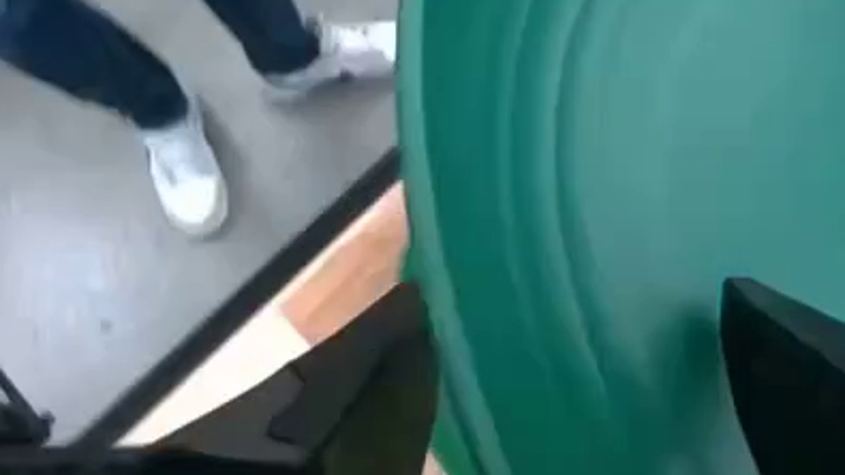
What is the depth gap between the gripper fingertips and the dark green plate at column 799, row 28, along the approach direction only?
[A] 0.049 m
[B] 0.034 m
A
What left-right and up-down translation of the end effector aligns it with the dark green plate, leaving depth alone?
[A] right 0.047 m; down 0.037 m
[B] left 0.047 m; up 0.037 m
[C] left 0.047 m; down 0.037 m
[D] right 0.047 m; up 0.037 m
D
